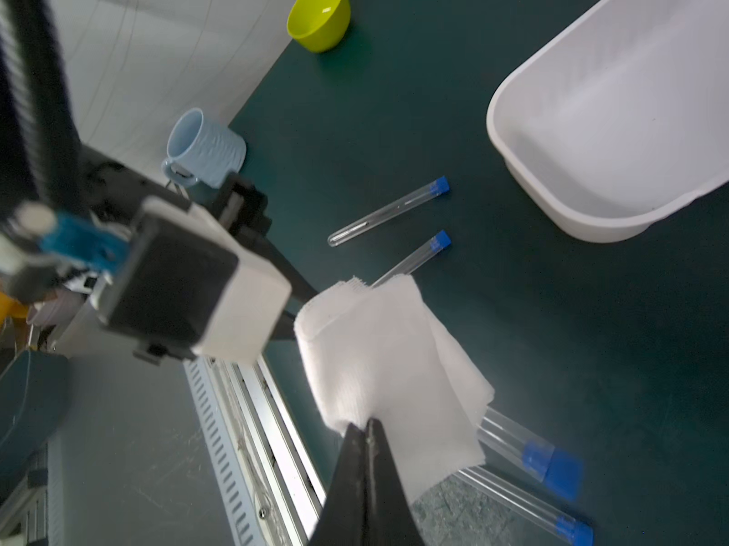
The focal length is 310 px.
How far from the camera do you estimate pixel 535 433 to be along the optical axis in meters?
0.252

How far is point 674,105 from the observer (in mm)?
269

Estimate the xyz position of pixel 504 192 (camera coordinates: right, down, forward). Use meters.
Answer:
(0.144, -0.078, 0.318)

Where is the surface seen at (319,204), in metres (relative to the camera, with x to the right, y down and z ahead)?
(-0.063, -0.092, 0.434)

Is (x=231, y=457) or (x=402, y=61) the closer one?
(x=231, y=457)

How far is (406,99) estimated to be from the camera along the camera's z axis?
16.36 inches

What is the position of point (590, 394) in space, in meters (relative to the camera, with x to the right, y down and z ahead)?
(0.175, 0.088, 0.243)

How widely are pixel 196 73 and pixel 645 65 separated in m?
0.638

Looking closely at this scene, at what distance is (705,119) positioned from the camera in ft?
0.842

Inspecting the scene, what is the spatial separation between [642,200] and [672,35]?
149 mm

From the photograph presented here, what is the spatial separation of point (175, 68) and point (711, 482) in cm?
78.3

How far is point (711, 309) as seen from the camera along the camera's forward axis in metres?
0.226

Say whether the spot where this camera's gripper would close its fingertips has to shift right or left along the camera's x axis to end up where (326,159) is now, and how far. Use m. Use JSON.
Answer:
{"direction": "left", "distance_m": 0.055}

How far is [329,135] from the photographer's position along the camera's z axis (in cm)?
46.6

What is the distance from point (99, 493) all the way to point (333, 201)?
1.831 ft

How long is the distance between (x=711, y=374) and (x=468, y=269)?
17.8cm

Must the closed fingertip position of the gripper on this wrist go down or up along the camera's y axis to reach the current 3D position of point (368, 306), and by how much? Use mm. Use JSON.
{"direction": "up", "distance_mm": 38}

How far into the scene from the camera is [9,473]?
1.945 ft

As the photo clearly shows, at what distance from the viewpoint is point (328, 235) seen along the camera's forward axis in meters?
0.410

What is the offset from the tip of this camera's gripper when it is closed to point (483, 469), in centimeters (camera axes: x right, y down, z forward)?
(9.9, 10.3, 16.3)

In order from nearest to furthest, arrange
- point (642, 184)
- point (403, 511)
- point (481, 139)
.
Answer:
point (403, 511), point (642, 184), point (481, 139)

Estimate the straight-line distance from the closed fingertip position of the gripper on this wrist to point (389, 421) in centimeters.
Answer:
1.1

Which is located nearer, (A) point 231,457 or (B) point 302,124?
(A) point 231,457

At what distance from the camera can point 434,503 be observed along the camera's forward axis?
26.9 cm

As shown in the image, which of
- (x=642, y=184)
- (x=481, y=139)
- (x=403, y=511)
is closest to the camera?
(x=403, y=511)

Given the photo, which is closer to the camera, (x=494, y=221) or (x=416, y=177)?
(x=494, y=221)

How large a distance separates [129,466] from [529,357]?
571 mm
